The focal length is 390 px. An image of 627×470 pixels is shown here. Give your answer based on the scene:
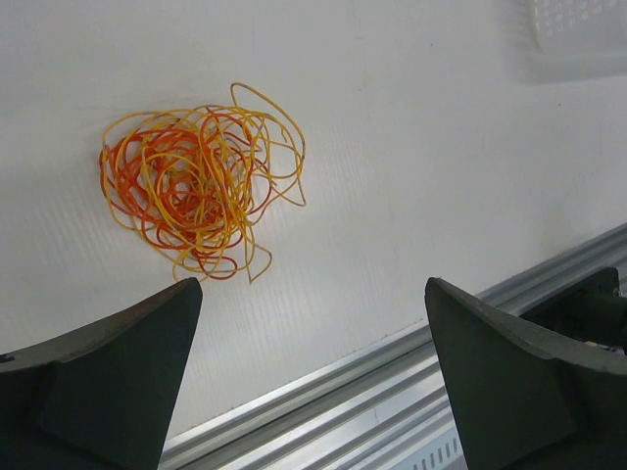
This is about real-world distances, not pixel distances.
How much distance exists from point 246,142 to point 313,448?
265 millimetres

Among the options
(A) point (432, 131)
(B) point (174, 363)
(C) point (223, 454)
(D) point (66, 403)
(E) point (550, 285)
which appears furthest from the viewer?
(E) point (550, 285)

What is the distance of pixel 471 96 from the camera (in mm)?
382

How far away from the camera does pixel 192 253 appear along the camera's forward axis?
26.9 cm

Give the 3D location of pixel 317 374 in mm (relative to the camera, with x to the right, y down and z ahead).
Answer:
(12, 108, 332)

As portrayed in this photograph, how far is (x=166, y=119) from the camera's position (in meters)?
0.26

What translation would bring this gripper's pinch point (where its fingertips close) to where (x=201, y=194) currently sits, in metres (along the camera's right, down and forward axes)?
(-0.067, -0.054, 0.104)

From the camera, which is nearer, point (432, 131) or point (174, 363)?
point (174, 363)

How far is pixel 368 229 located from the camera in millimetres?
342

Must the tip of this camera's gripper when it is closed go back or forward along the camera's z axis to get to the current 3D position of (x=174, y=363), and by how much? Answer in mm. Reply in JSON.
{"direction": "back", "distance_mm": 27}

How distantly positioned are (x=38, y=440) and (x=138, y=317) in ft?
0.13

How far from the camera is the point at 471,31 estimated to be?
0.37 meters

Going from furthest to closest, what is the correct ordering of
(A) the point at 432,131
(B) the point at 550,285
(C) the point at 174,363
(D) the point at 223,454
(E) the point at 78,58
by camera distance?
(B) the point at 550,285 → (A) the point at 432,131 → (D) the point at 223,454 → (E) the point at 78,58 → (C) the point at 174,363

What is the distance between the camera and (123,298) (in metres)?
0.26

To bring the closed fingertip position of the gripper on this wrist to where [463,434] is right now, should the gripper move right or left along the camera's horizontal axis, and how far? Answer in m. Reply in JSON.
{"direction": "right", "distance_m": 0.049}

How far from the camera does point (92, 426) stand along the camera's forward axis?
0.260 ft

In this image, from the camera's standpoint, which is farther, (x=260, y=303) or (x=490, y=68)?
(x=490, y=68)

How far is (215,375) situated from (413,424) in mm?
217

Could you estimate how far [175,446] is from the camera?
285 millimetres

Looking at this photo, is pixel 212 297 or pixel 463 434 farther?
pixel 212 297

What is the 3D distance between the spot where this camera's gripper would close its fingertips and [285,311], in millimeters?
168

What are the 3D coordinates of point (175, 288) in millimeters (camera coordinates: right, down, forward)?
(-43, 13, 129)

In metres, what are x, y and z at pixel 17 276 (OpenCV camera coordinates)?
(-0.176, 0.015, 0.234)

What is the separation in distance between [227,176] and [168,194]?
40 mm

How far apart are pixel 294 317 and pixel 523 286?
12.00 inches

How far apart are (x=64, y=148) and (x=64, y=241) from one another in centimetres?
5.9

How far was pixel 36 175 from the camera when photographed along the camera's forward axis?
23.4 centimetres
